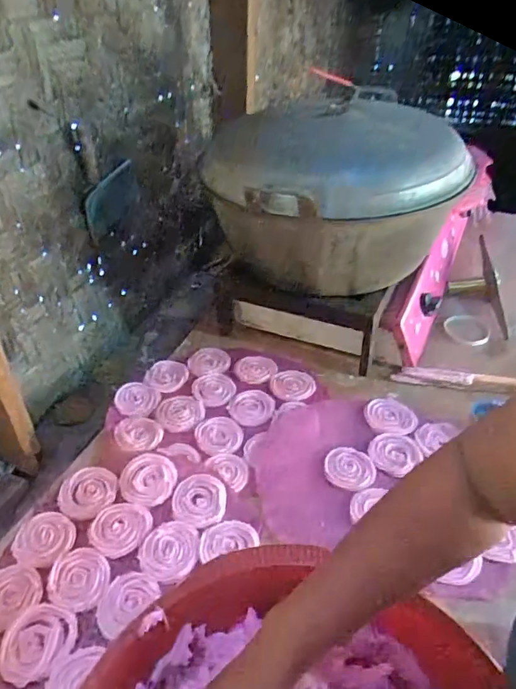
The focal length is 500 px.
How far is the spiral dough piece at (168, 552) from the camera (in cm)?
64.8
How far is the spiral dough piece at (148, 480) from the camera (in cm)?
73.3
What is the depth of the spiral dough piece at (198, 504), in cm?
70.6
